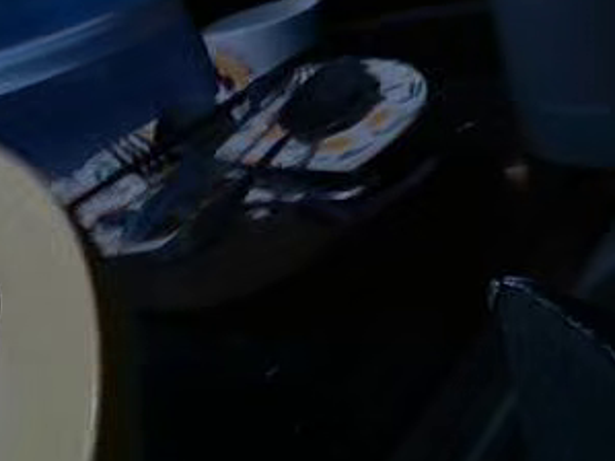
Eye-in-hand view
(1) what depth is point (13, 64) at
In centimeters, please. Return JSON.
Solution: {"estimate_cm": 51.3}
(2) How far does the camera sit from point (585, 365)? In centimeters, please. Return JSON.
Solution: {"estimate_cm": 9.3}
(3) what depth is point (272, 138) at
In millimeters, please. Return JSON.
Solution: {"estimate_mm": 381}
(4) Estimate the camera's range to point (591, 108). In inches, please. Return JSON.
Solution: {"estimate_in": 14.8}
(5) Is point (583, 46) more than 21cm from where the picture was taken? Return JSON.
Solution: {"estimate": true}
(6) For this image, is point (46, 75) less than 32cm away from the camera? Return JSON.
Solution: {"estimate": false}
